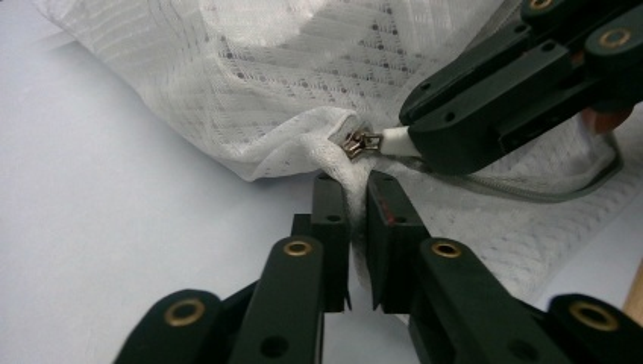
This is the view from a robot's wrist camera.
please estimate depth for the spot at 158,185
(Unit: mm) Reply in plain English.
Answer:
Roughly 168mm.
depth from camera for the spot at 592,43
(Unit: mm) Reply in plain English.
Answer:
Maybe 77mm.
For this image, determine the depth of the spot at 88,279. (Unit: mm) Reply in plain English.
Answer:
Approximately 138mm.
